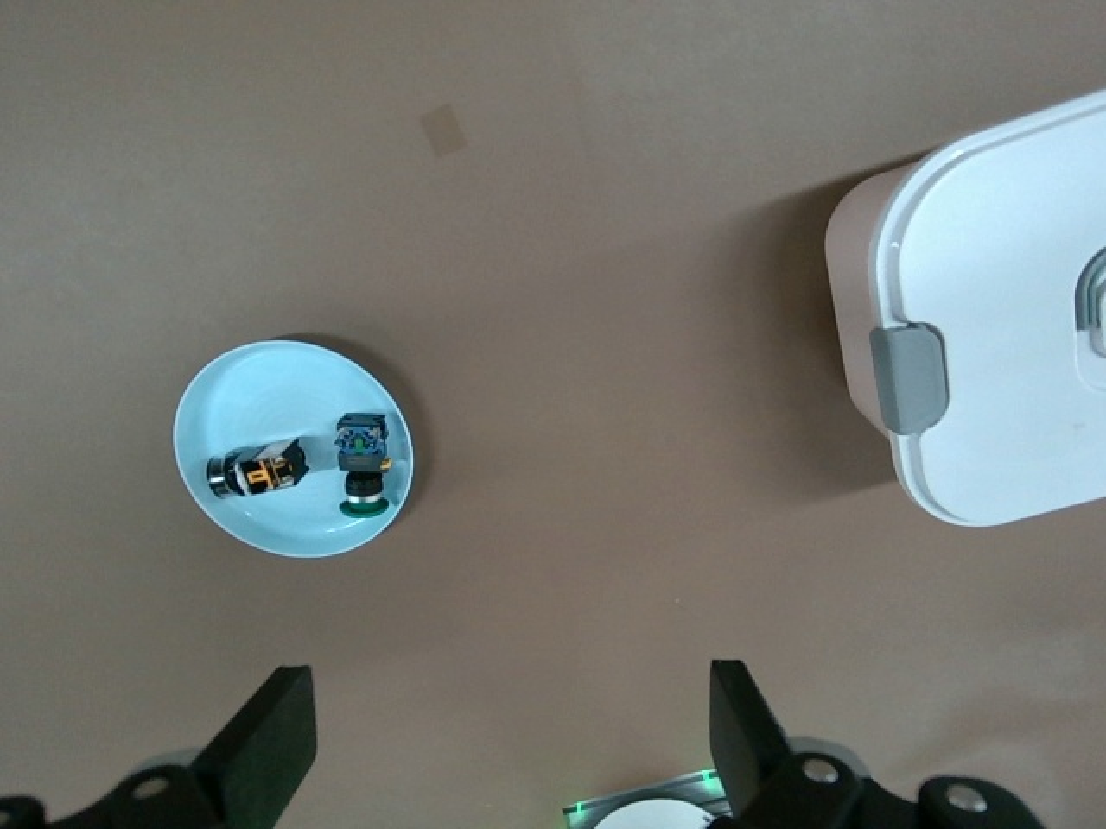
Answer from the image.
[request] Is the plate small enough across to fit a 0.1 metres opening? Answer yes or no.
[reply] No.
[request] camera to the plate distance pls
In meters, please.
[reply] About 0.522 metres.
